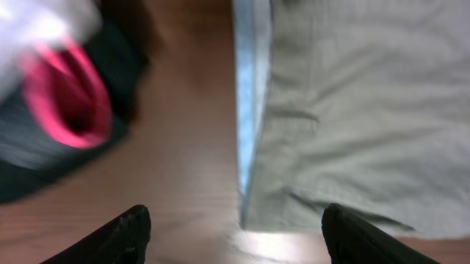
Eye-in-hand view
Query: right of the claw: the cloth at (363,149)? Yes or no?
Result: Yes
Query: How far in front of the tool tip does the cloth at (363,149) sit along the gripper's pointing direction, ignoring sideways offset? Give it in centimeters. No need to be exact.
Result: Around 14 centimetres
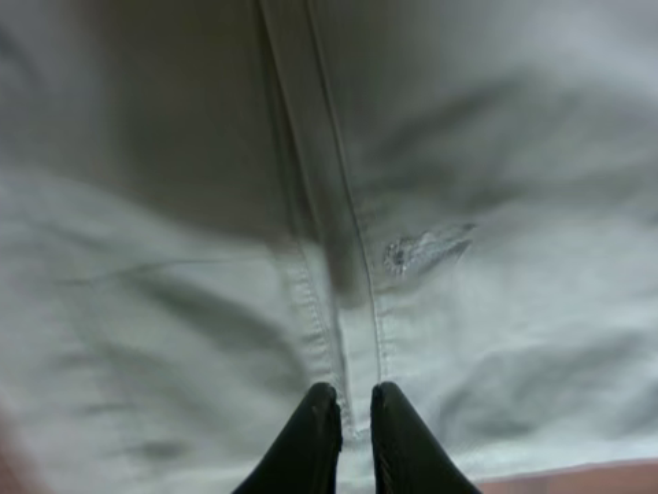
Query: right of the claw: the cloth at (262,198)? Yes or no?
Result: No
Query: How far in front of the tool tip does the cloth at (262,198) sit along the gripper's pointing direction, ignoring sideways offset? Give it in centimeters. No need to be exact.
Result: Around 5 centimetres
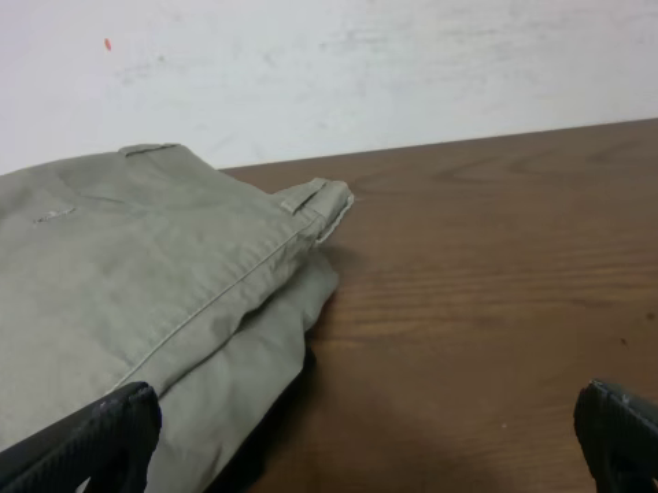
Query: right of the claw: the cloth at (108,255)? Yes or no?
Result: No
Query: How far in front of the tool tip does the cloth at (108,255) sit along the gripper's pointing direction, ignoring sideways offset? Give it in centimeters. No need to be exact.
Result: Around 12 centimetres
